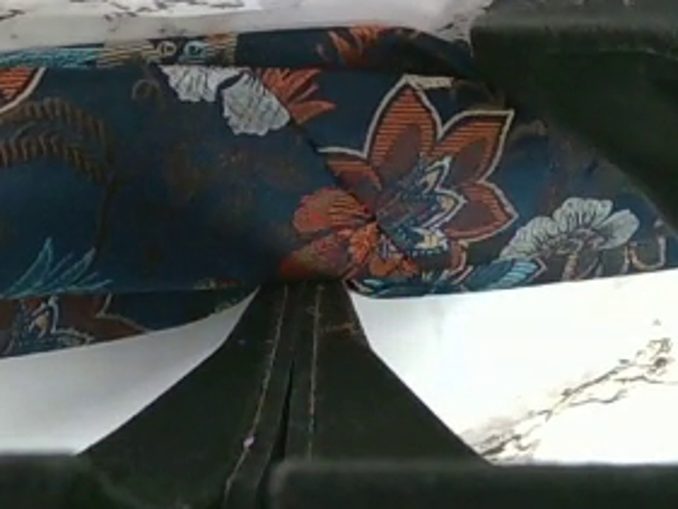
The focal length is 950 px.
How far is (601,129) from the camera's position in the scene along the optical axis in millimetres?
122

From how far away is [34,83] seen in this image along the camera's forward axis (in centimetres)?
11.2

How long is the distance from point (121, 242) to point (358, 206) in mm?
33

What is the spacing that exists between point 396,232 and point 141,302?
38 millimetres

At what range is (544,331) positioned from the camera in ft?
0.598

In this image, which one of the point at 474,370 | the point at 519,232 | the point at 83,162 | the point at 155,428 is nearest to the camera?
the point at 155,428

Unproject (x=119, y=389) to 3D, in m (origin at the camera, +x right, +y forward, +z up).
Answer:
(-0.034, 0.150, -0.021)

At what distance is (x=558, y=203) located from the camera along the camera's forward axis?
0.485ft

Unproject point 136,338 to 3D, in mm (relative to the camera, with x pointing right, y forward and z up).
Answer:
(-31, 147, -13)

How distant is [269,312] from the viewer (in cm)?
12.5

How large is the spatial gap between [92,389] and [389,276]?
49 mm

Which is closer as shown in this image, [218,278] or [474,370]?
[218,278]

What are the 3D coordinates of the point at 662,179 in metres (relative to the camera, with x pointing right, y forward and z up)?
(0.042, 0.121, 0.010)

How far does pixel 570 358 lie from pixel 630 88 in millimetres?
91

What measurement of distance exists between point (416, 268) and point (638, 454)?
0.311ft

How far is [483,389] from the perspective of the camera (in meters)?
0.182

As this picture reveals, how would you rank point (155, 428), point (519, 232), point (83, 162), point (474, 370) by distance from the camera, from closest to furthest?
point (155, 428) → point (83, 162) → point (519, 232) → point (474, 370)

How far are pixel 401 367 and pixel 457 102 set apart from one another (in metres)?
0.058

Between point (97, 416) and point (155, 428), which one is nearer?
point (155, 428)

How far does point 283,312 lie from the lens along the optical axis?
0.125 meters

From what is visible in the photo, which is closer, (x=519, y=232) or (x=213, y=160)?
(x=213, y=160)

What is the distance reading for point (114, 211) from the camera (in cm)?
12.1

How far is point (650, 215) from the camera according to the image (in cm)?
15.8
